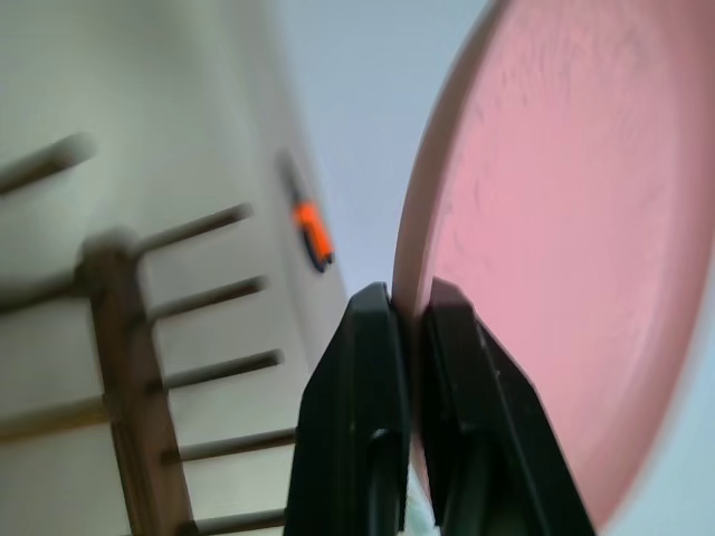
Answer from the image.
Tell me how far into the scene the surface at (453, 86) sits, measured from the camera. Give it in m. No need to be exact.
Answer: 0.08 m.
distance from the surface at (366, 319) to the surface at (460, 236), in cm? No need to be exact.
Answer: 5 cm.
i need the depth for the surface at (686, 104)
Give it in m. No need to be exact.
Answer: 0.17 m.
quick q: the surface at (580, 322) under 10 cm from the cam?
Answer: Nope.
